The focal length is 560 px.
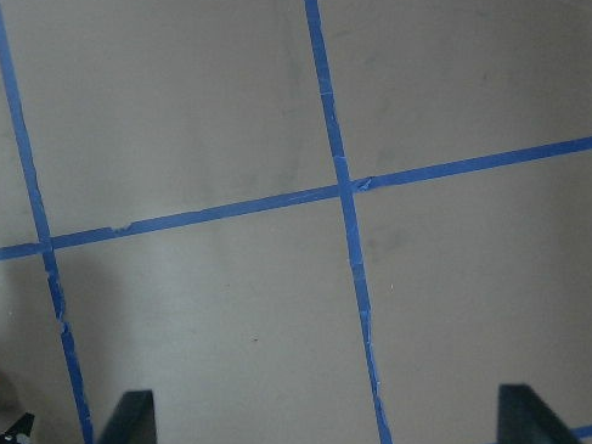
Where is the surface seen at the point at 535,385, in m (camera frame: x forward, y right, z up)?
(0.476, 0.197, -0.134)

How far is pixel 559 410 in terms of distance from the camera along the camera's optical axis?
1.574ft

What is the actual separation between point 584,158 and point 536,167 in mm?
38

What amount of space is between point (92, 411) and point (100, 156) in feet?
0.688

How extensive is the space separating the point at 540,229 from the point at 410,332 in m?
0.133

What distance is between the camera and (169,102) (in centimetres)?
43.2

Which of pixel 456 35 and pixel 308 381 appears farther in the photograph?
pixel 308 381

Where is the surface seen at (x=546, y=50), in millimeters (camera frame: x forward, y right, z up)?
(437, 194, 133)

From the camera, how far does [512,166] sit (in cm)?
44.9

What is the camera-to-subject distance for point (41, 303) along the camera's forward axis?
0.451 m

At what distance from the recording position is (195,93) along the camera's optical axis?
0.432m

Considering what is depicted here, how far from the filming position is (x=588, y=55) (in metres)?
0.438

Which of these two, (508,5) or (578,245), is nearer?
(508,5)

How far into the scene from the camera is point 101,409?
46.5cm

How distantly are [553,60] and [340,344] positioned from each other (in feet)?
0.917

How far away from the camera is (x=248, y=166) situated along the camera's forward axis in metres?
0.441

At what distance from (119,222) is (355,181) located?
0.621ft

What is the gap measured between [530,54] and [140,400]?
40.8 cm

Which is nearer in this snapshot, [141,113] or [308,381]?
[141,113]

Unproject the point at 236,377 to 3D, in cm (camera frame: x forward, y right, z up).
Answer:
(46.6, -4.9, -12.7)

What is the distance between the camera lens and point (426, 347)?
46.8 cm
